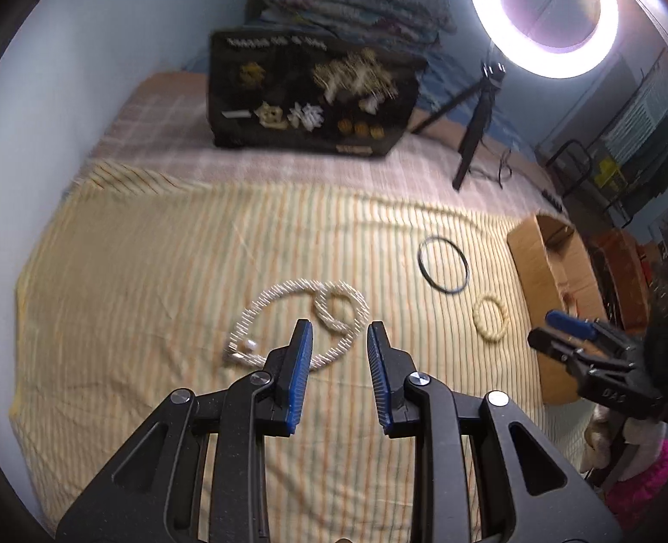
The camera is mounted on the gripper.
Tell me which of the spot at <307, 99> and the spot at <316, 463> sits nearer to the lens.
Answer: The spot at <316, 463> sits closer.
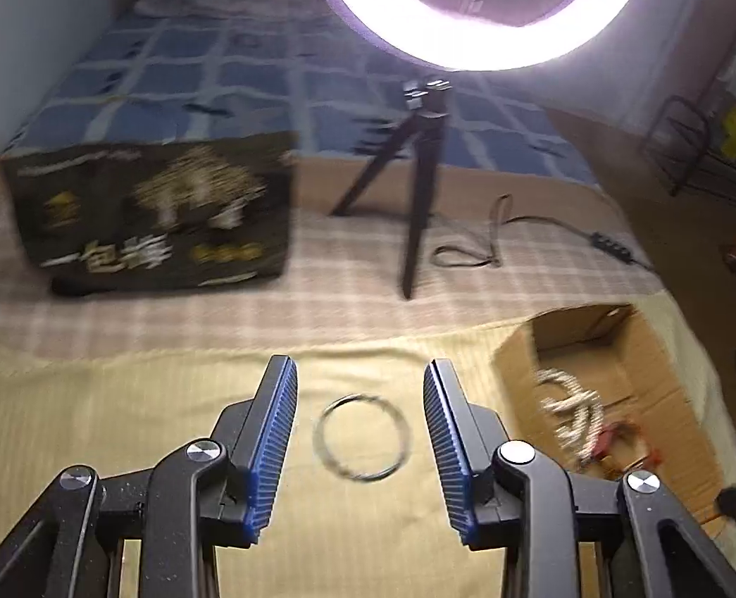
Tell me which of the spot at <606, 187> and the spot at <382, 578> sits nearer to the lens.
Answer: The spot at <382, 578> sits closer.
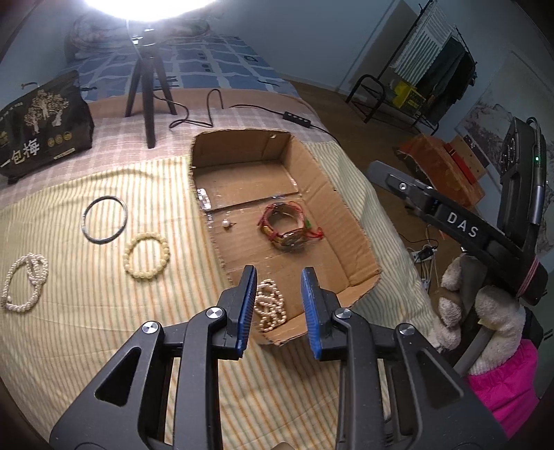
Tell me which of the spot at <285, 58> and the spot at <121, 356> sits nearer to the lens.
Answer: The spot at <121, 356> sits closer.
